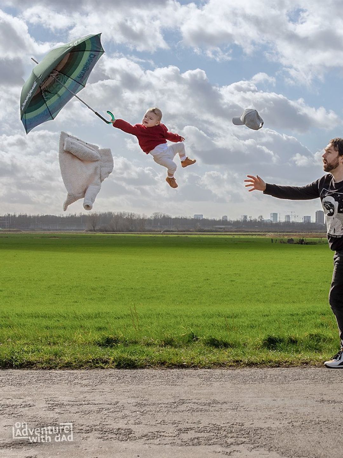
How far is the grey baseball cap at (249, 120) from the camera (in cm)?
524.6
